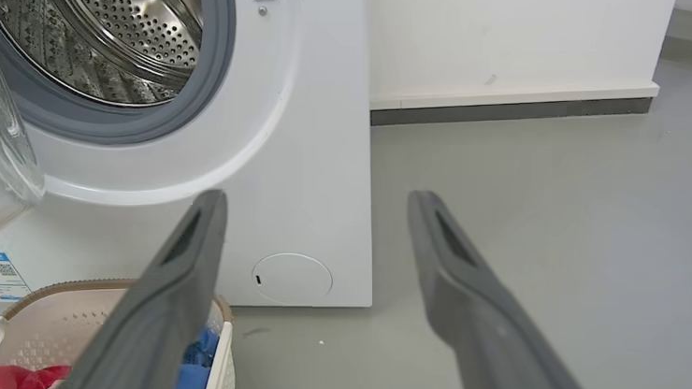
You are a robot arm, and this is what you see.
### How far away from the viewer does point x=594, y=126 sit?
roughly 1105 mm

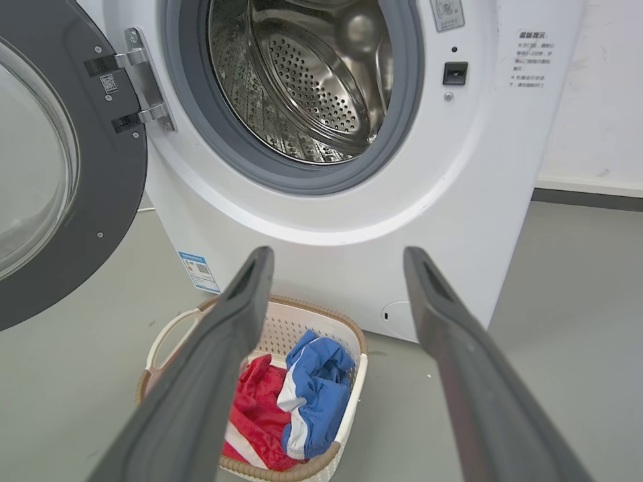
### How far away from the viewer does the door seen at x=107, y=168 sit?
roughly 454 mm

